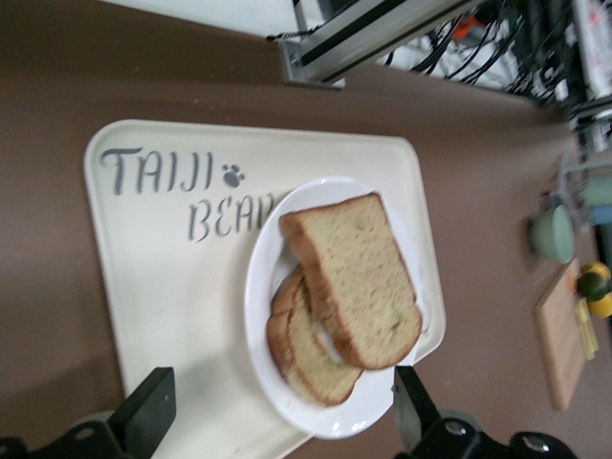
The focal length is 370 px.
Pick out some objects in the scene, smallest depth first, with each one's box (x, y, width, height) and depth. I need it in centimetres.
- white tray: [84, 120, 362, 339]; 27.0 cm
- bread slice: [267, 267, 94, 138]; 27.2 cm
- white plate: [245, 176, 184, 263]; 29.2 cm
- bread slice: [280, 193, 142, 176]; 29.6 cm
- light green cup: [530, 205, 44, 59]; 74.5 cm
- wooden cutting board: [535, 259, 51, 152]; 80.1 cm
- dark green avocado: [577, 272, 32, 29]; 90.6 cm
- metal dish rack: [552, 152, 60, 80]; 101.3 cm

